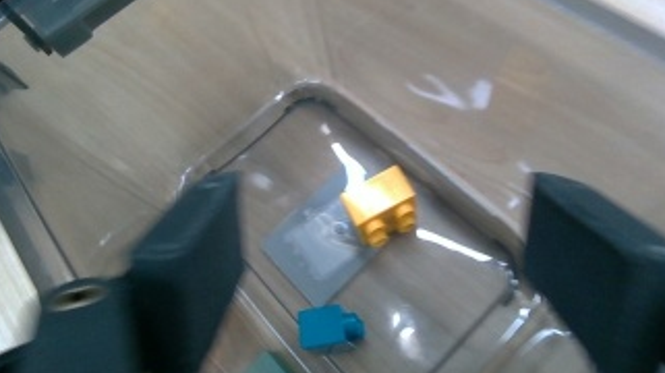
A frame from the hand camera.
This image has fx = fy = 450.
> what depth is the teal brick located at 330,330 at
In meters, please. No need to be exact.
Estimated at 0.19 meters.
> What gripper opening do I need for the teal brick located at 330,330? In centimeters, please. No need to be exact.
The teal brick located at 330,330: about 2 centimeters.
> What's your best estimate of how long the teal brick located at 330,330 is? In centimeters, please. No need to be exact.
About 3 centimeters.
